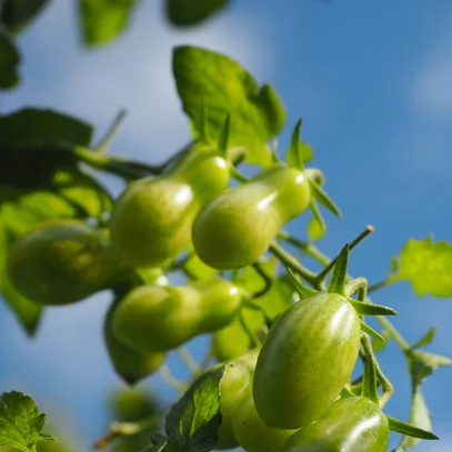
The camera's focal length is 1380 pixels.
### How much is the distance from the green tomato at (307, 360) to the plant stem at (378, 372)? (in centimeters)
They're about 3.6 cm apart.

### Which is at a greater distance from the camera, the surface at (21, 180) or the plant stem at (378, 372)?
The surface at (21, 180) lies farther out.

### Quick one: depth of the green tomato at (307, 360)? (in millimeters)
358 mm or so.

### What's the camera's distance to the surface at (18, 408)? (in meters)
I'd estimate 0.375 m.

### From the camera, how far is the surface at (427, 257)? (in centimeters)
The surface at (427, 257) sits about 48.9 cm away.

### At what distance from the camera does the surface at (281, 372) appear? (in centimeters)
The surface at (281, 372) sits about 35.6 cm away.

